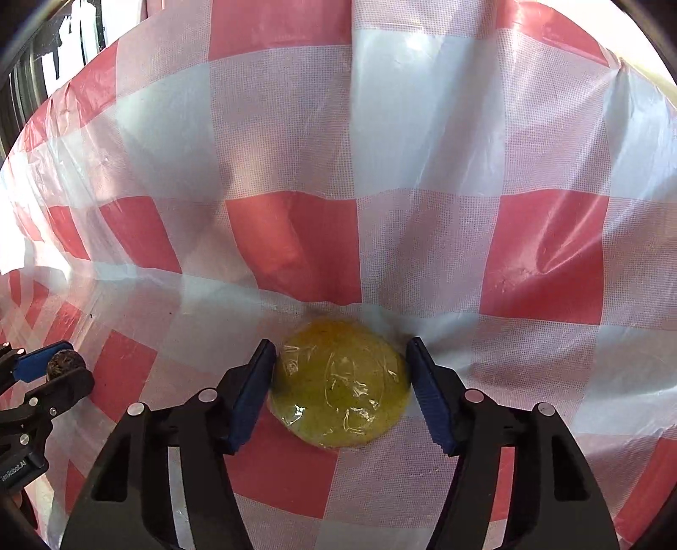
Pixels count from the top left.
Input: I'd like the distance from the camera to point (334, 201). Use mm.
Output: About 98 mm
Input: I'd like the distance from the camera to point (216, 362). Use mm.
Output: About 126 mm
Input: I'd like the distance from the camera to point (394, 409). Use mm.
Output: About 95 mm
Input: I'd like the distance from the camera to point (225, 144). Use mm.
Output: About 90 mm
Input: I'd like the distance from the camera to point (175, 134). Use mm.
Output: About 87 mm
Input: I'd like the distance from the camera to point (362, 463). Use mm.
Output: About 95 mm
